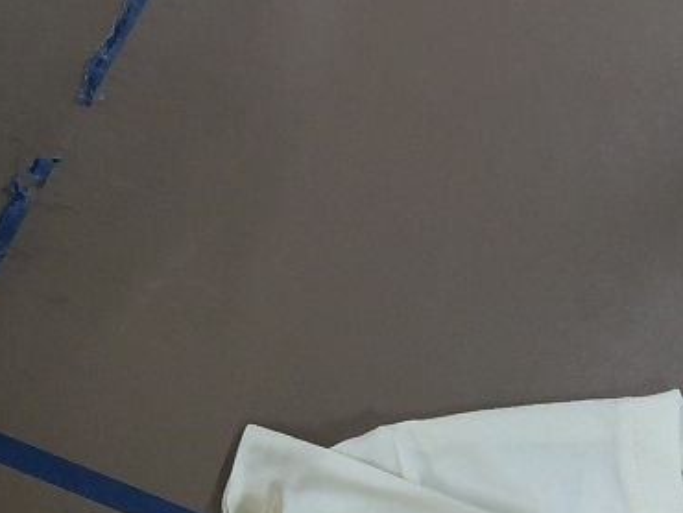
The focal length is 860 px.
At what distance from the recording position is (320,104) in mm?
392

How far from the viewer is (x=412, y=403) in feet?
1.164

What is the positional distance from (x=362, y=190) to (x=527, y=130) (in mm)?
88

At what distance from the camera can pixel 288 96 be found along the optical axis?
1.281 feet

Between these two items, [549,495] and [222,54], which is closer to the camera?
[549,495]

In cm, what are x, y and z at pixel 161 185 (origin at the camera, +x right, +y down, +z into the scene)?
(-7.7, -3.0, 36.6)

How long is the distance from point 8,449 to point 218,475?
79 mm

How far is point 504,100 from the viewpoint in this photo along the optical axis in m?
0.410

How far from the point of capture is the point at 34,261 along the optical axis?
0.346 meters

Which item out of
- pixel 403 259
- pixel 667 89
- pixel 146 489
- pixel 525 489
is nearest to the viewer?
pixel 146 489

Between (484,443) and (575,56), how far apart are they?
0.199 meters

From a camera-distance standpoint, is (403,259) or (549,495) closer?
(549,495)

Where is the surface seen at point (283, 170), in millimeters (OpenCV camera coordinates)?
(-26, -38, 378)

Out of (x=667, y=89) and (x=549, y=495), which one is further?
(x=667, y=89)

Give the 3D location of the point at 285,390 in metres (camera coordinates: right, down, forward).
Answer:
(-0.023, 0.054, 0.348)

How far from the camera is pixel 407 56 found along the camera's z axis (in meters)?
0.408

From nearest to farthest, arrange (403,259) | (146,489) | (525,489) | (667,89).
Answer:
(146,489) → (525,489) → (403,259) → (667,89)

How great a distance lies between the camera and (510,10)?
42.8cm

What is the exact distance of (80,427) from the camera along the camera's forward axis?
32.9 cm

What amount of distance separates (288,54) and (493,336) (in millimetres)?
159

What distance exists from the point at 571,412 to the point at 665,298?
7.4 centimetres

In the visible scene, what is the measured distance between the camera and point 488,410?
1.175ft

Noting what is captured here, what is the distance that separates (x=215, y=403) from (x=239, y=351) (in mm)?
23
